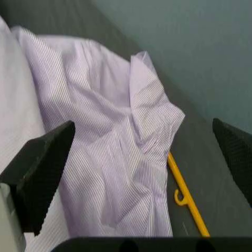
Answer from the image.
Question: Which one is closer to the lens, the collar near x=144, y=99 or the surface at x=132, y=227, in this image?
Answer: That's the surface at x=132, y=227.

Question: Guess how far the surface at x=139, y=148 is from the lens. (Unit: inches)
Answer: Approximately 9.5 in.

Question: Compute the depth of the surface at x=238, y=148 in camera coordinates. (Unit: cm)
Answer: It's about 9.2 cm away.

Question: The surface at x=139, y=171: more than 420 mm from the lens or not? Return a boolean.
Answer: false

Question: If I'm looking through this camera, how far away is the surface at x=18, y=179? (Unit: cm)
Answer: 6.9 cm, roughly.

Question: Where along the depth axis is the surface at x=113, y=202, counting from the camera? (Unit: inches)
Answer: It's 8.3 in away.

